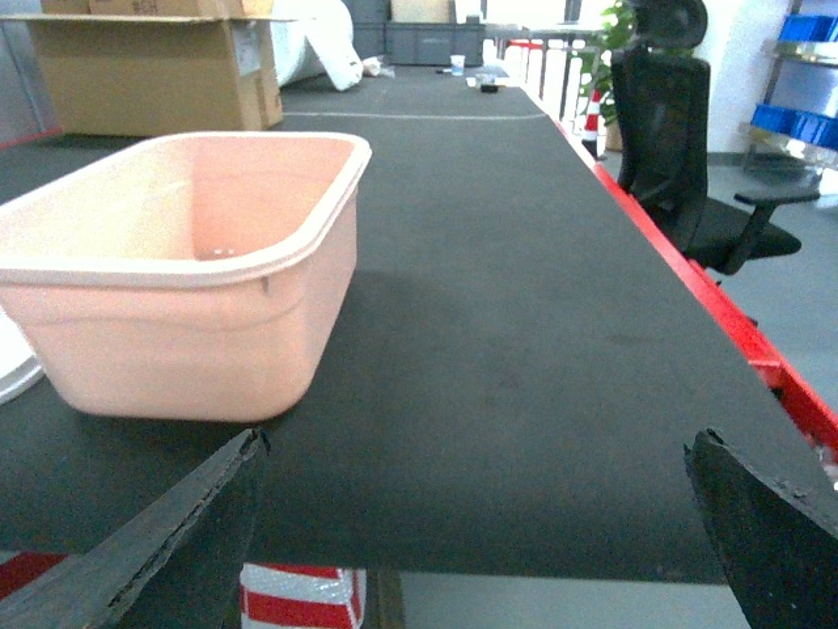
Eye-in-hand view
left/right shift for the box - 6.3 in left
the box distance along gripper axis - 7.9 in
